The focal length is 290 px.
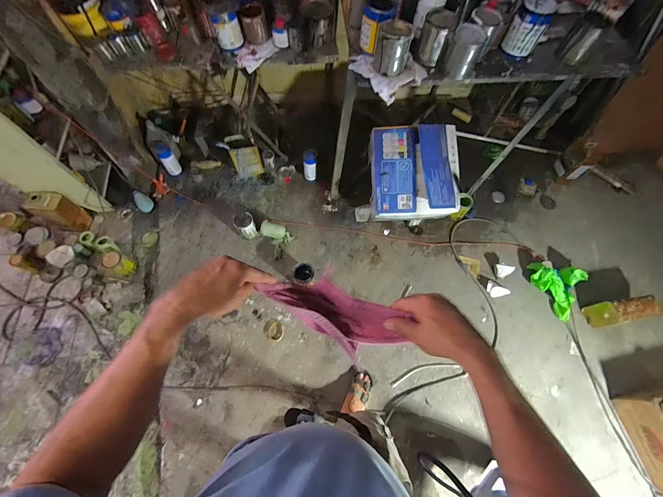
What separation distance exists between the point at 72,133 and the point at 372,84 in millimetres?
1534

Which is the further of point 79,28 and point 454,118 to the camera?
point 454,118

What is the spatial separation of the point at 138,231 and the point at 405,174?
1.528 meters

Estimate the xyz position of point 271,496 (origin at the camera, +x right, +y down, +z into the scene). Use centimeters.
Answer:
(-5.6, 23.2, 26.7)

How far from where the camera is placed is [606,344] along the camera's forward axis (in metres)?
1.447

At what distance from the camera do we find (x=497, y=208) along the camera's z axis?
178.2cm

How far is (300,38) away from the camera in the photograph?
1.214 metres

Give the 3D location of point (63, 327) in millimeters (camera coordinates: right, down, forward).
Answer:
(-1339, 395, 1433)

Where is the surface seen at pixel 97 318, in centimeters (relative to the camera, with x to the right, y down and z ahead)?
(-117.5, 35.3, 144.1)

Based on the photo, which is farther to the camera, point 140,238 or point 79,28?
point 140,238

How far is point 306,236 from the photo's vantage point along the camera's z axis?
5.434 ft

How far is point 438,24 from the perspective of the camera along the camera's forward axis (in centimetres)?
86.9

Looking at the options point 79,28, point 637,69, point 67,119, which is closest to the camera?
point 79,28

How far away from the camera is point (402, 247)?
165.9cm

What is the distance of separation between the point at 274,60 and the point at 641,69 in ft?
6.444

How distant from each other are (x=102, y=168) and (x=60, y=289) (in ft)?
2.280

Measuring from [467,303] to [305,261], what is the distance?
2.975ft

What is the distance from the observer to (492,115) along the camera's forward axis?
1920 millimetres

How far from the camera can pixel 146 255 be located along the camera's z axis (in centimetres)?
160.0

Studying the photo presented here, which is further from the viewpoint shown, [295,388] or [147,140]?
[147,140]

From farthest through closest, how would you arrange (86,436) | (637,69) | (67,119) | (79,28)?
(637,69), (67,119), (79,28), (86,436)

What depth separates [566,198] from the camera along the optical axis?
1.794 meters

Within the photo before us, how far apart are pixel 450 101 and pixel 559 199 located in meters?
1.003
